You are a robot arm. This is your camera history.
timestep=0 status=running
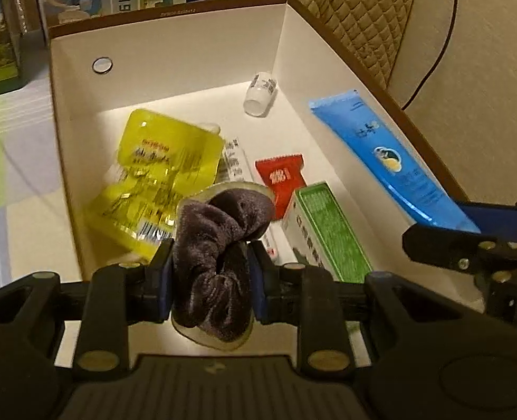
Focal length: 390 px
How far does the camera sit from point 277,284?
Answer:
109 mm or so.
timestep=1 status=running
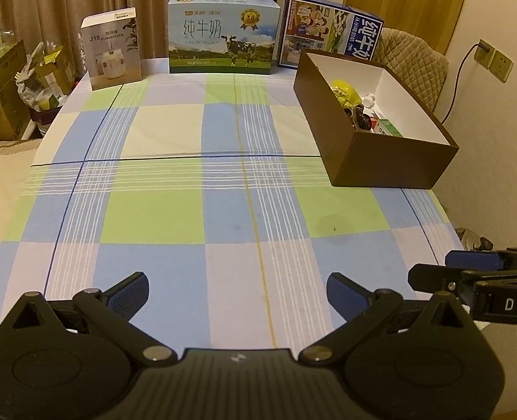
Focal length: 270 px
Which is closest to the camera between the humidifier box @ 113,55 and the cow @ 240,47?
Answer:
The closer one is the humidifier box.
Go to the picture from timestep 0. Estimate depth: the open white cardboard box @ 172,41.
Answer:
The depth is 348 mm.
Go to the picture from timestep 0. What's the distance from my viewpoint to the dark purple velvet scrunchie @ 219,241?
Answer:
Somewhere near 137 mm.
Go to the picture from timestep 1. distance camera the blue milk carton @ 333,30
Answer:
Close to 628 mm.
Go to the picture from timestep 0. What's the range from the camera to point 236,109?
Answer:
Approximately 419 mm.
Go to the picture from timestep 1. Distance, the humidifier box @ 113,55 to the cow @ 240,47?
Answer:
I get 317 mm.
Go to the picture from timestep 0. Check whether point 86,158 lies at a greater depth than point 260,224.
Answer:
yes
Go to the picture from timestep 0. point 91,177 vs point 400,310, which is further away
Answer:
Point 91,177 is the more distant one.
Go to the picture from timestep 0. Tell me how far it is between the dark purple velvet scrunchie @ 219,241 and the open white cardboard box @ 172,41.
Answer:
~281 mm
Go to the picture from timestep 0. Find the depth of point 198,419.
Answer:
Roughly 52 mm from the viewpoint.
